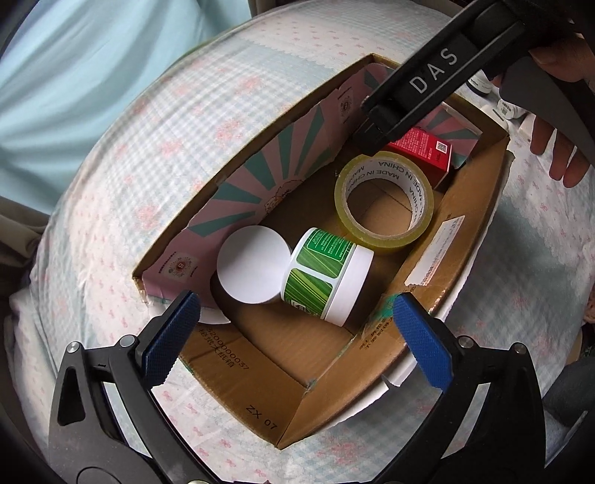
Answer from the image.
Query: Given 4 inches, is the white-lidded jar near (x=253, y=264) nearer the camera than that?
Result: Nope
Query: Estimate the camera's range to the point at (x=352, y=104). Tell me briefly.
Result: Estimated at 8.3 inches.
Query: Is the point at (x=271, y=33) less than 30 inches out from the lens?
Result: Yep
